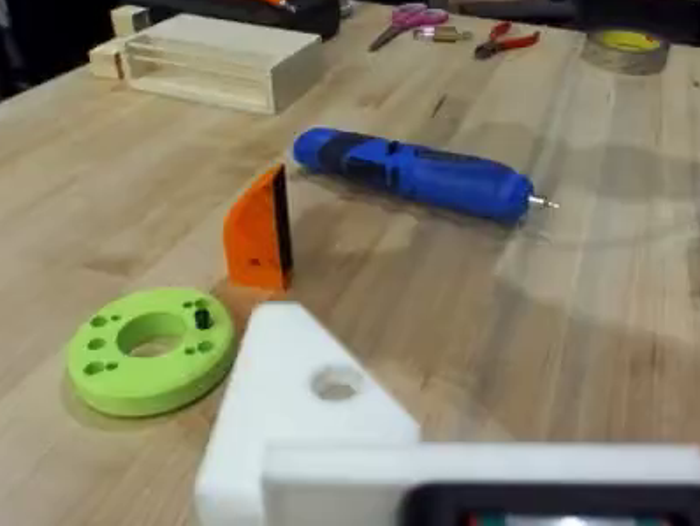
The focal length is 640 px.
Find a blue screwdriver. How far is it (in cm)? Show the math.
Position in the image: (465, 183)
Edges: (295, 141), (557, 206)
Size in pixels = √((557 - 295)² + (206 - 141)²) = 270 px
Physical size ≈ 22.5 cm
Distance from the camera = focal length · physical size / size in pixels = 640 · 22.5 / 270 = 53.3 cm
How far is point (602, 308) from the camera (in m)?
0.43
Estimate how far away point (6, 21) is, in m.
2.28
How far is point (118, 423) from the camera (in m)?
0.34
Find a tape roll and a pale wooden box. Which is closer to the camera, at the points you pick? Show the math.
Tape roll: at (628, 51), depth ≈ 78.9 cm
Pale wooden box: at (222, 62), depth ≈ 65.7 cm
Compare the depths: 65.7 < 78.9
Answer: pale wooden box
